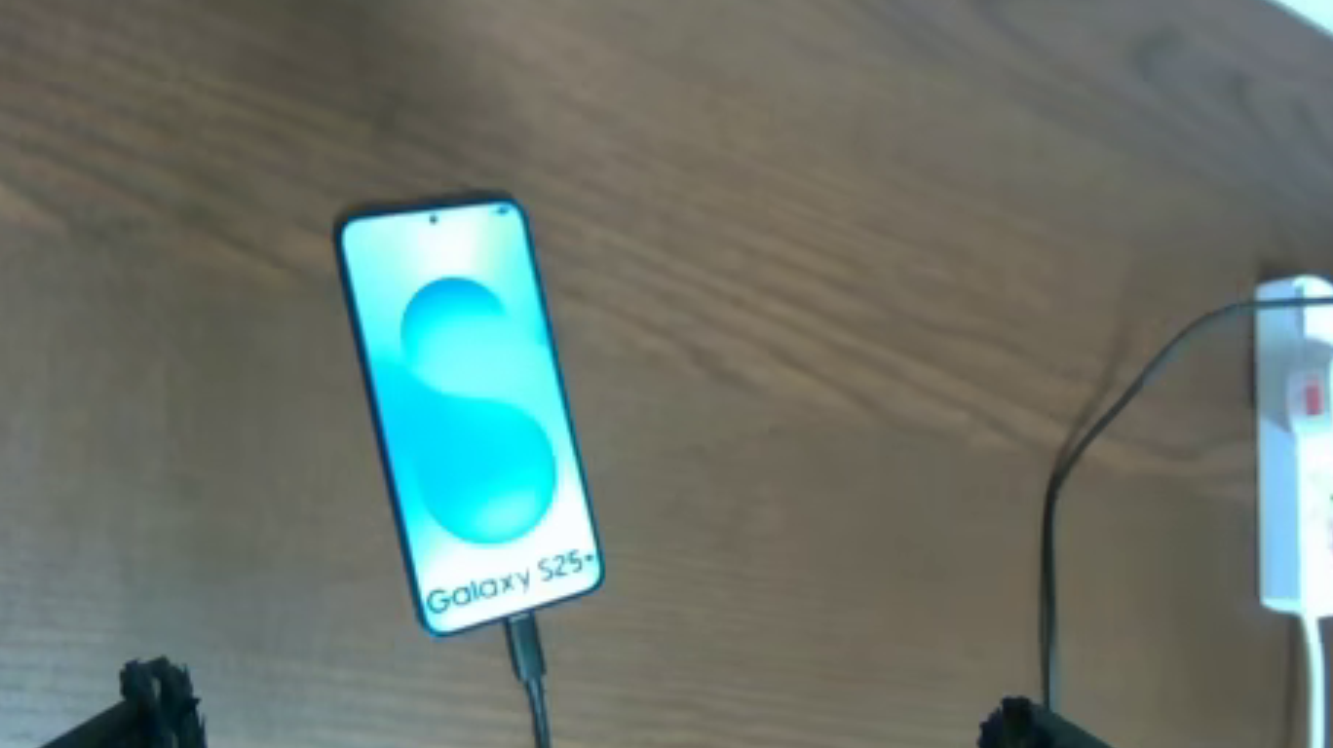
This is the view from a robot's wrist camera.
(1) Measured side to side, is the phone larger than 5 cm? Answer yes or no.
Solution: Yes
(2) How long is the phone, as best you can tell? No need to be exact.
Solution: 16 cm
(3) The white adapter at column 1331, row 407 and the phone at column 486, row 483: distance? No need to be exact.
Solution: 49 cm
